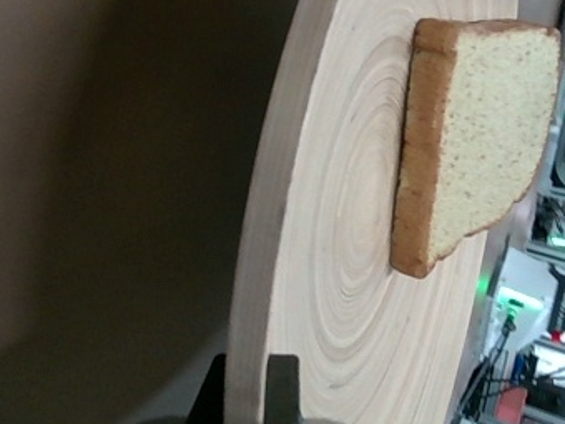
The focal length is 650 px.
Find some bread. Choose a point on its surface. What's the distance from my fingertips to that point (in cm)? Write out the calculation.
Where the fingertips would meet: pixel (252, 392), depth ≈ 16.4 cm
Bread: pixel (484, 78), depth ≈ 28.3 cm
Forward = object depth - fingertip depth = 28.3 - 16.4 = 11.9 cm
Right of the fingertips ≈ 9.5 cm
Down from the fingertips ≈ -9.3 cm
Total distance = √(forward² + right² + down²) = √(11.9² + 9.5² + (-9.3)²) = 17.8 cm
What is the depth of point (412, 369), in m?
0.330
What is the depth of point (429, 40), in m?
0.256
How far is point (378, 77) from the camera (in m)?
0.238
